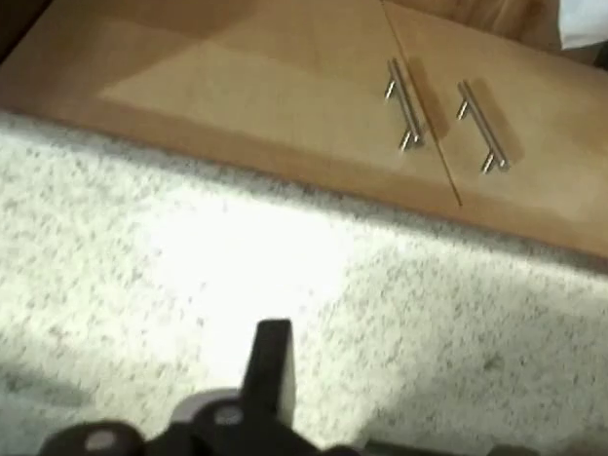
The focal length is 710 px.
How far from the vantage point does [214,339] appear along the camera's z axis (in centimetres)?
56.9

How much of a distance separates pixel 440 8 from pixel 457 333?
0.750m

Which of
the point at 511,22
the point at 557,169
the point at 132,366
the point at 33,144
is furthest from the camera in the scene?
the point at 511,22

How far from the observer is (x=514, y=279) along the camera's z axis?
545mm

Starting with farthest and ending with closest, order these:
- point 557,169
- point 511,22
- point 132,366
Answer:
point 511,22 → point 557,169 → point 132,366

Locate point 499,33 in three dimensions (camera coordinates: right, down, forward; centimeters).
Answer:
(32.5, -32.1, 118.7)

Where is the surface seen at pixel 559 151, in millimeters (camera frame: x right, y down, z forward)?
(292, -87, 803)

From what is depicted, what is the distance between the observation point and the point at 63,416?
60.7 cm

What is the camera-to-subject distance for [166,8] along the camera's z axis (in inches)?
32.23

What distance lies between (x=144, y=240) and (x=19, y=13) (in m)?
0.263

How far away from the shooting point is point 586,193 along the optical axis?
72.2 centimetres

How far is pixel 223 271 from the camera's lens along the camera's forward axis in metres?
0.539

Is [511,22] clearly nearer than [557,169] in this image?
No

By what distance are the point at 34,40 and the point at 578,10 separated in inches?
31.20

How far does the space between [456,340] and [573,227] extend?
0.553 ft

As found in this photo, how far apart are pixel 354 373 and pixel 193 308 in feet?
0.471

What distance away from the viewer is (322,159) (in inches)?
24.71

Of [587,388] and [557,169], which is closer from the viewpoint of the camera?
[587,388]

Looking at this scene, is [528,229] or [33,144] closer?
[33,144]

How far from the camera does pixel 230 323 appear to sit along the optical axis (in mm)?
562

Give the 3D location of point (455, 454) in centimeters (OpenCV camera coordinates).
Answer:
(14.1, 21.1, 64.3)

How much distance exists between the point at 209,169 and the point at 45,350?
0.663 feet

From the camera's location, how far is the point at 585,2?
106.5 cm
